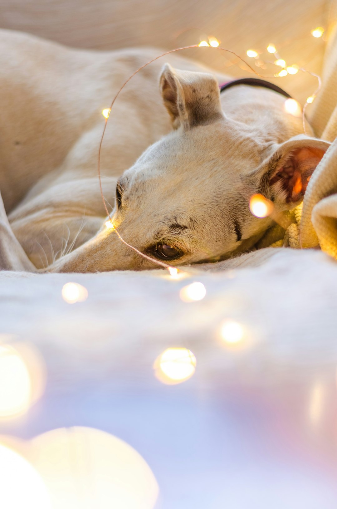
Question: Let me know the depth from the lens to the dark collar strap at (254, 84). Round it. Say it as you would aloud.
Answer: sixty centimetres

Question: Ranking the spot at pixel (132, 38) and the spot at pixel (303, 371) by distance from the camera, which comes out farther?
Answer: the spot at pixel (132, 38)

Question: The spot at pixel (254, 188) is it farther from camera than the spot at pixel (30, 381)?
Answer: yes

